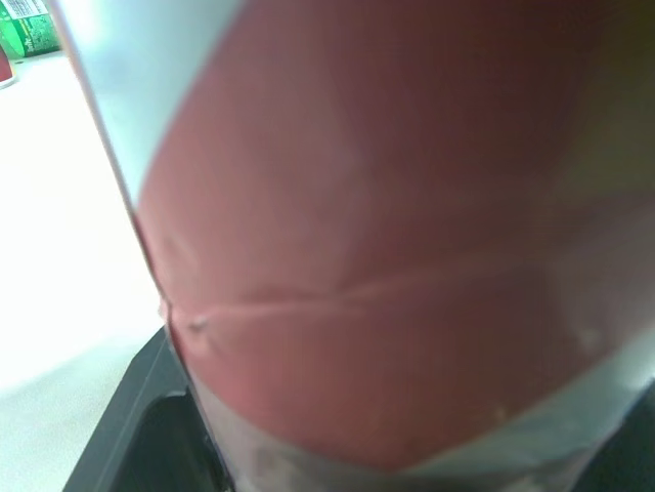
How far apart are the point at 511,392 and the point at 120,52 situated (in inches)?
2.85

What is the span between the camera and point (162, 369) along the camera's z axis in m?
0.067

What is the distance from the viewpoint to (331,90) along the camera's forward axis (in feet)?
0.154

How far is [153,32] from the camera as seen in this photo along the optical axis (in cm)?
5.0

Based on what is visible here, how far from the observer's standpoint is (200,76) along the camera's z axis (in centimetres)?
4.9

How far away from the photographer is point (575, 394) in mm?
65

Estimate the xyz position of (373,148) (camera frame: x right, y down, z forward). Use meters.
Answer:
(0.005, -0.012, 0.048)

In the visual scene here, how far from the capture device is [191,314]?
0.207 ft

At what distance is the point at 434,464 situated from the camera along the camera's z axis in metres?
0.062

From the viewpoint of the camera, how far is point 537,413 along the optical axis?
0.063m

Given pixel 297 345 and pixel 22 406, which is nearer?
pixel 297 345

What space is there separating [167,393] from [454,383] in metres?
0.044

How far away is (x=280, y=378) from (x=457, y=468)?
32 mm

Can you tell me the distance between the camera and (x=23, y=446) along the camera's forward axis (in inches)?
3.92

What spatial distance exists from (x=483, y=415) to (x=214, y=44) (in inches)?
2.47

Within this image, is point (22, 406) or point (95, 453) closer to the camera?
point (95, 453)

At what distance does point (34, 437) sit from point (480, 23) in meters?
0.131

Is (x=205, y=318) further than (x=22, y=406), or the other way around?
(x=22, y=406)

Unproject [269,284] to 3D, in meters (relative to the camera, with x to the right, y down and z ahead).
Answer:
(-0.008, 0.005, 0.056)

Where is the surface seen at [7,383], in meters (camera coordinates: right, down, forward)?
(-0.094, 0.040, 0.116)
